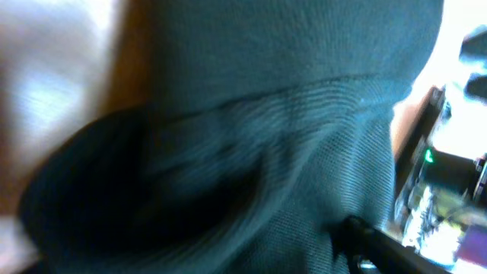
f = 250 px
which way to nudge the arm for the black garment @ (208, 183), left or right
left

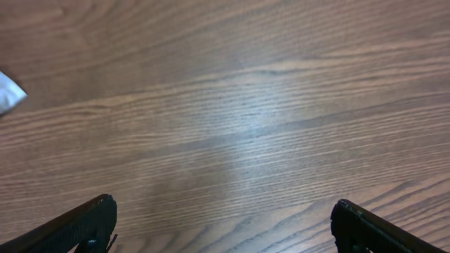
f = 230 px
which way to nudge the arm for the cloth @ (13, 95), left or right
left

